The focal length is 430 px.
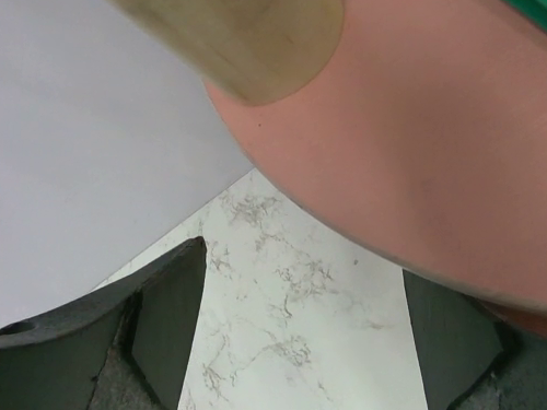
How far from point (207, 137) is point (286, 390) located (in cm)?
17.0

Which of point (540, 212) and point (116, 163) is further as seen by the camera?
point (116, 163)

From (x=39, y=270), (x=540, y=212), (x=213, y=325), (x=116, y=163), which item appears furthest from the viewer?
(x=39, y=270)

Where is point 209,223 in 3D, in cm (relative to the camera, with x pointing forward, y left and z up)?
(33.1, 4.8, -1.4)

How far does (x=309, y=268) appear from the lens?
280 mm

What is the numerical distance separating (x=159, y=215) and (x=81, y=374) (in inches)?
10.50

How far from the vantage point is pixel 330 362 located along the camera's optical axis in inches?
10.14

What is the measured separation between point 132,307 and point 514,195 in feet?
0.25

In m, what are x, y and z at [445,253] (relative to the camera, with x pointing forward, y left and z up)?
(0.072, -0.030, -0.008)

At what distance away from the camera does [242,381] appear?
0.28m

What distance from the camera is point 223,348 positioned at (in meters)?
0.30

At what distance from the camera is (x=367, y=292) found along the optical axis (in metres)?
0.26

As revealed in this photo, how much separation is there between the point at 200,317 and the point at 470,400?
24.9 cm

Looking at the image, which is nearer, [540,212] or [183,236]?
[540,212]

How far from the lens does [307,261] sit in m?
0.28

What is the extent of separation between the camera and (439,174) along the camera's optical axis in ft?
0.25

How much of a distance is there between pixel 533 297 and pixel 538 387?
1.3cm

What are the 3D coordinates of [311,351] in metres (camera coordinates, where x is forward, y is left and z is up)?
(0.265, -0.024, -0.090)

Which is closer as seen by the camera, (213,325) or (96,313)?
(96,313)

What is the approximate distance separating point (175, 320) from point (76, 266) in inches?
10.21

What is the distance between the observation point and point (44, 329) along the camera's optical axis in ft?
0.25

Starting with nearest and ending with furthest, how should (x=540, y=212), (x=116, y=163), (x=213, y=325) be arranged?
(x=540, y=212) < (x=116, y=163) < (x=213, y=325)

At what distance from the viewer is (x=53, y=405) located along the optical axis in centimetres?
6.6
